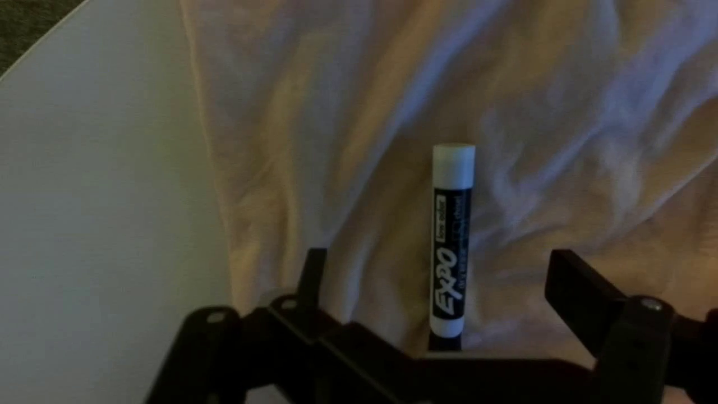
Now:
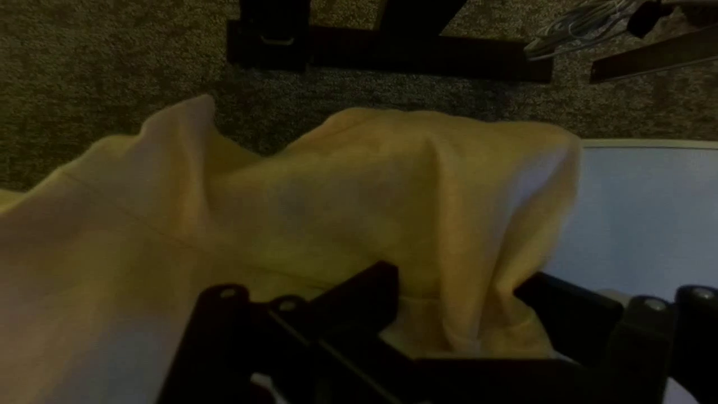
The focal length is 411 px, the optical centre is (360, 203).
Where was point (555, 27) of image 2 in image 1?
out of view
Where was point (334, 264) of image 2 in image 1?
moved
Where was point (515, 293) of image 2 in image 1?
moved
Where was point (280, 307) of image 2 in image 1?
on the gripper
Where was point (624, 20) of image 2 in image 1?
out of view
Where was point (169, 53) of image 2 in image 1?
out of view
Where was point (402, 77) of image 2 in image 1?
out of view
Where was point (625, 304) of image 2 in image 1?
on the gripper
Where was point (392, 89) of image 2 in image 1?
out of view
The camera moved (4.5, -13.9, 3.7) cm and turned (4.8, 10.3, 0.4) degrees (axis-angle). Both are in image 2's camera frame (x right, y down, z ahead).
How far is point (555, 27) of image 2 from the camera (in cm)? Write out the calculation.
In image 1: out of view, so can't triangulate
Depth by eye ≈ 55.7 cm
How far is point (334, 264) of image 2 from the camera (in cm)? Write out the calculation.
In image 1: it moved, so can't triangulate
Depth by eye ≈ 14.6 cm
